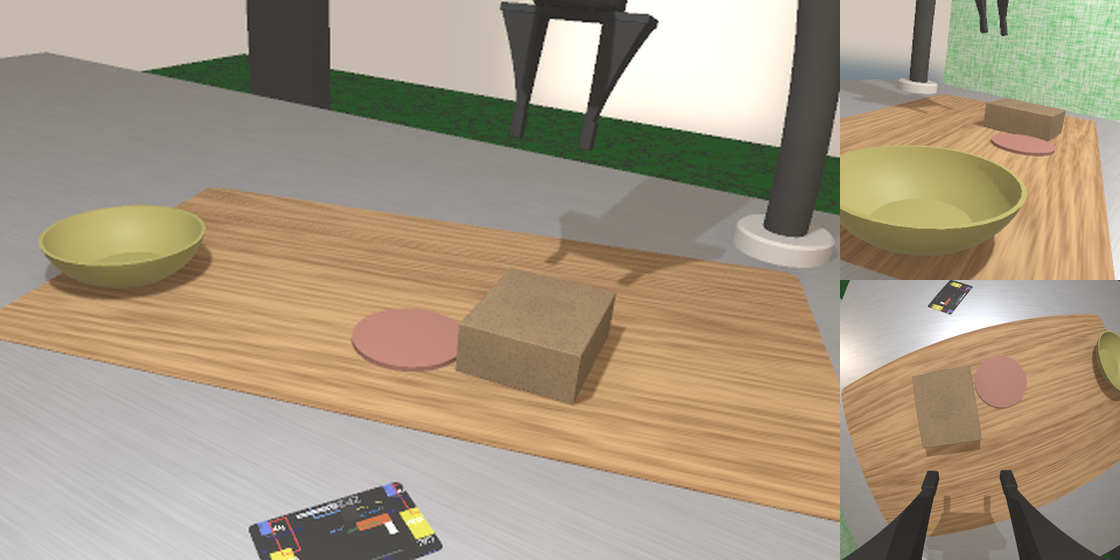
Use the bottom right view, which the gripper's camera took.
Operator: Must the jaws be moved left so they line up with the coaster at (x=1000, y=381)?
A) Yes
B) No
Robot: B)
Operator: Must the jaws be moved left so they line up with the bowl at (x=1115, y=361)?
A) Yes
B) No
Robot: B)
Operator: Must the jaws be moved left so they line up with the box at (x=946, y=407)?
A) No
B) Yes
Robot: B)
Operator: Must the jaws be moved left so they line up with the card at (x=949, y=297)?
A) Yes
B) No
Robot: A)
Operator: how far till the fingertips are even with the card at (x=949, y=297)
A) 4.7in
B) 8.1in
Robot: B)
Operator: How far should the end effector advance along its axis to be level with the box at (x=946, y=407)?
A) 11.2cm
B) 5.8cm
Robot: A)
